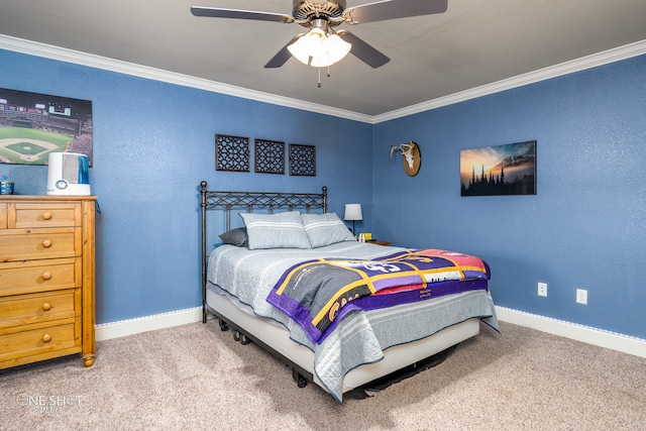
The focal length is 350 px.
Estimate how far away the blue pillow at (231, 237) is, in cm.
335.9
